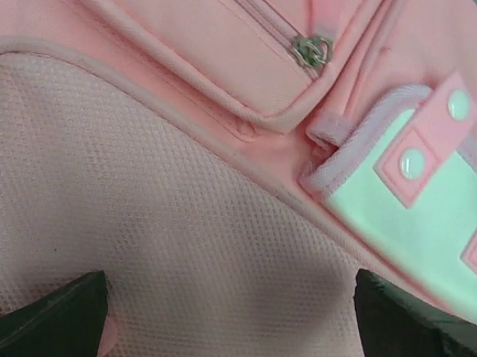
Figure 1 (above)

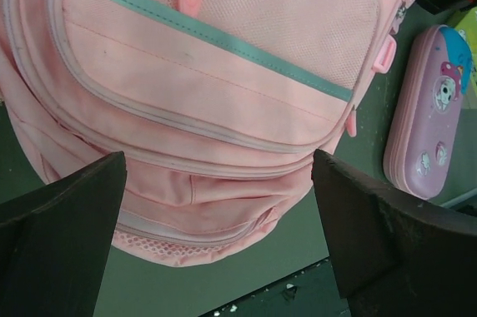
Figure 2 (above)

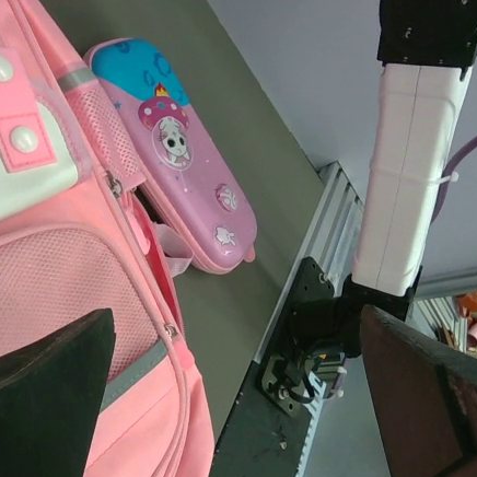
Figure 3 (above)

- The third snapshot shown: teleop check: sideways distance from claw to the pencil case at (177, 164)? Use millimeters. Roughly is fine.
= 50 to the left
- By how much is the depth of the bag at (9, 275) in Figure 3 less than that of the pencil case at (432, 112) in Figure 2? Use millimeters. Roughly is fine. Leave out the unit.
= 193
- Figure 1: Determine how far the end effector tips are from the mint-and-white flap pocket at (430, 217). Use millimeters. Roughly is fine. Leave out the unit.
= 88
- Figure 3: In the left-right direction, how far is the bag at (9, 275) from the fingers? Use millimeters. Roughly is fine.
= 101 to the left
